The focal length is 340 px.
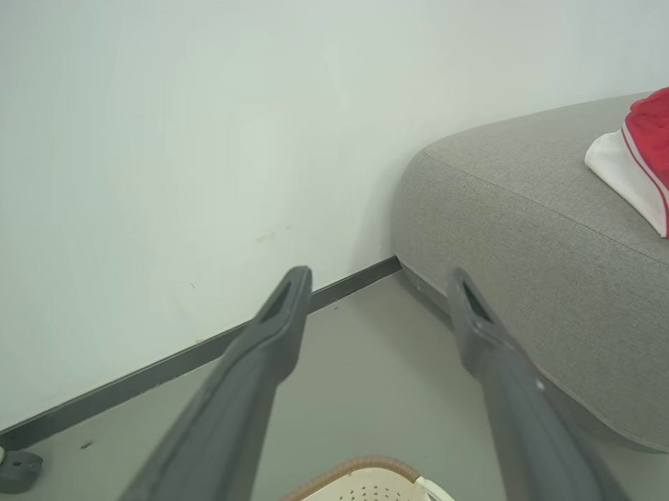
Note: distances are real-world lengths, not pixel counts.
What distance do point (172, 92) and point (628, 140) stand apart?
21.51 inches

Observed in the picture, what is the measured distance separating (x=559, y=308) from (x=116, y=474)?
0.647 m

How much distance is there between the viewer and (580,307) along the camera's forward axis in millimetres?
357

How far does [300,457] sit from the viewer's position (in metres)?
0.485

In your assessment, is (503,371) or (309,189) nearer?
(503,371)

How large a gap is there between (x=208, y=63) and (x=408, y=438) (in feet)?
1.917

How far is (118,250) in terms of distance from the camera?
0.481 meters

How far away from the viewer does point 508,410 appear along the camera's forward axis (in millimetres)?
72

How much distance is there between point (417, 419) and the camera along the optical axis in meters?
0.513

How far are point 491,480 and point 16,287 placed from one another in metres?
0.663

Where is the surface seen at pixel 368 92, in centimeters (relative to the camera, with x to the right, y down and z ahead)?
(5.8, -26.1, 55.7)

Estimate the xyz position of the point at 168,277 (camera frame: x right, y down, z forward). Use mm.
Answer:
(-248, 41, 534)

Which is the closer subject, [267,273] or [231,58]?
[231,58]

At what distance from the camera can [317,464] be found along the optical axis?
47.4 cm

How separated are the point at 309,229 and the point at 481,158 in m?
0.317

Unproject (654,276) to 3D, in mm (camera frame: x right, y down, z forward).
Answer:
(327, 26, 299)

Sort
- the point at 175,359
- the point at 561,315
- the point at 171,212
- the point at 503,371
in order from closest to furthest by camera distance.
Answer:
the point at 503,371
the point at 561,315
the point at 171,212
the point at 175,359

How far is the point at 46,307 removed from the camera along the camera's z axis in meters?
0.466

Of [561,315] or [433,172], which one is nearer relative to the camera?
[561,315]

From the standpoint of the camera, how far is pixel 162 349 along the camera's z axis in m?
0.585

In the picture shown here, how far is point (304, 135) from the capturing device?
539 millimetres

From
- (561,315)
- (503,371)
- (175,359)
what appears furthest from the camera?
(175,359)

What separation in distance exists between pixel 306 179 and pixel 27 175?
0.345 m
